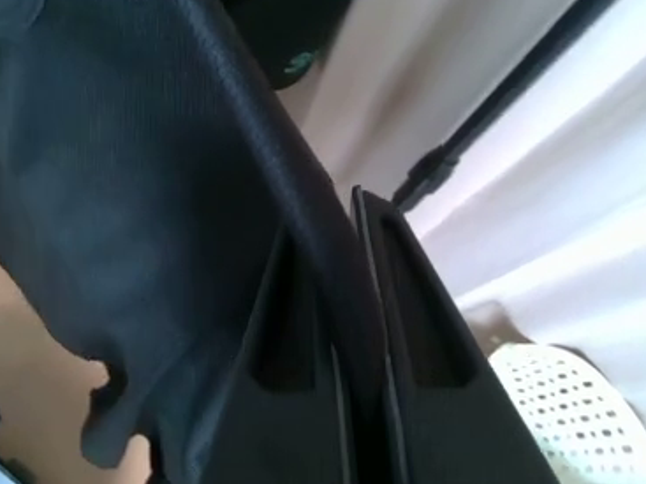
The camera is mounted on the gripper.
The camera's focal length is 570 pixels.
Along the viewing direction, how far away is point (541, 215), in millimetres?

It's roughly 834 mm from the lens.

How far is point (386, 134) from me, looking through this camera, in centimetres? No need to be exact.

That's 89 cm.

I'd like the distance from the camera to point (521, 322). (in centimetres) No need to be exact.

About 109 cm from the camera.

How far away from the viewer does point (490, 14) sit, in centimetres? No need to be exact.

About 63 cm from the camera.

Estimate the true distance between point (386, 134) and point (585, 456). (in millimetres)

Looks like 876 mm.

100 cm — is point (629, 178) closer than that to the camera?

yep

